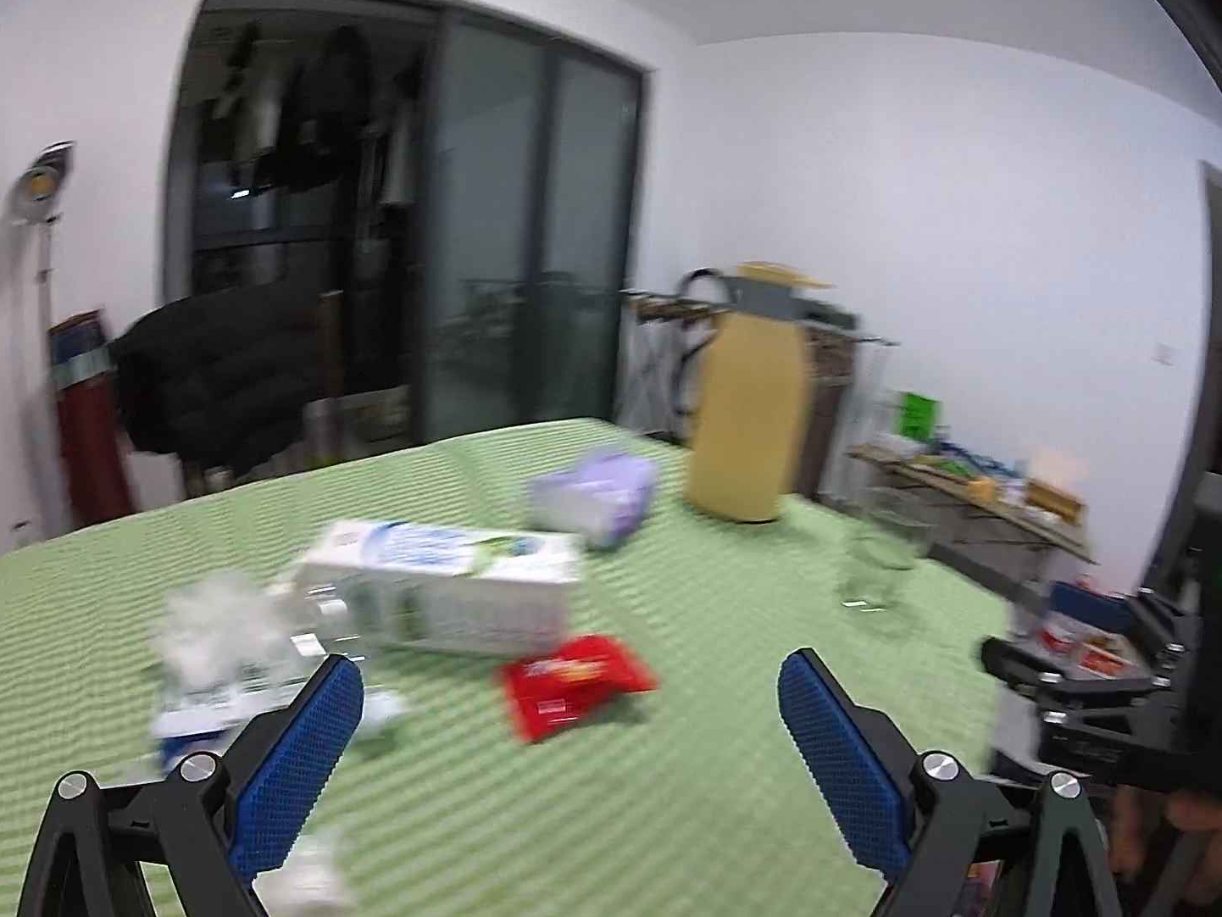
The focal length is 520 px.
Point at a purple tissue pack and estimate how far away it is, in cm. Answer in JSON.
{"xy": [597, 494], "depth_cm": 51.1}
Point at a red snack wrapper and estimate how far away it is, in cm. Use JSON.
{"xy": [575, 685], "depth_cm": 33.1}
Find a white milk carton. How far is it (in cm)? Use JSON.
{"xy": [440, 591], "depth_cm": 34.9}
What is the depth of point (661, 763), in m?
0.301
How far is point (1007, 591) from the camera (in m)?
1.754
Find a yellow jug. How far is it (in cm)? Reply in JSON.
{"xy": [745, 401], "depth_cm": 56.7}
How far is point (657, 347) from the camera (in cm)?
295.7
